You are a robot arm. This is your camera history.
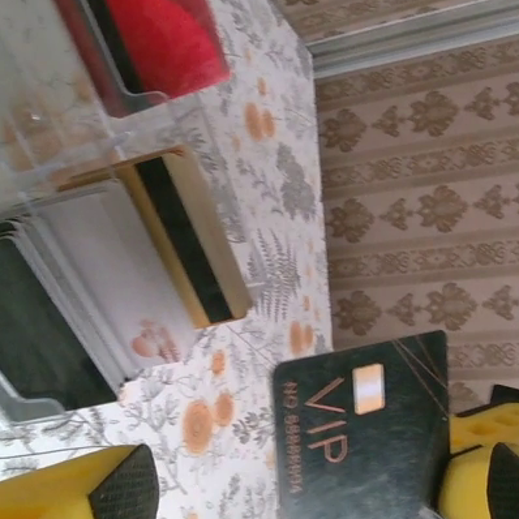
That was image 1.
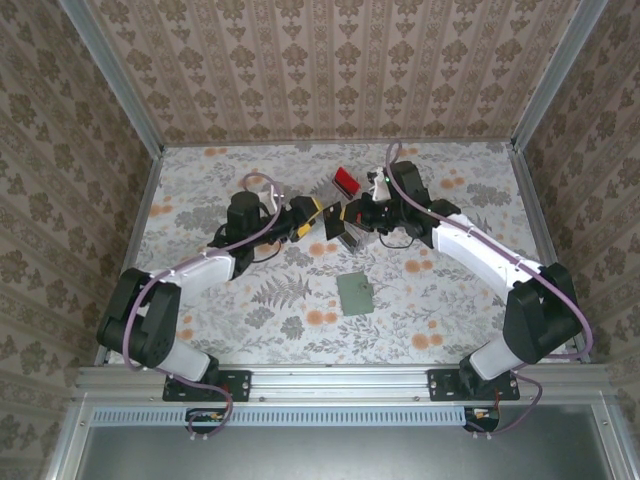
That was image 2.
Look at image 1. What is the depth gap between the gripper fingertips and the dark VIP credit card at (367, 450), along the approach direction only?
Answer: 25 mm
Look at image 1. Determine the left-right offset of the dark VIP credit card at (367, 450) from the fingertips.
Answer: right by 12 mm
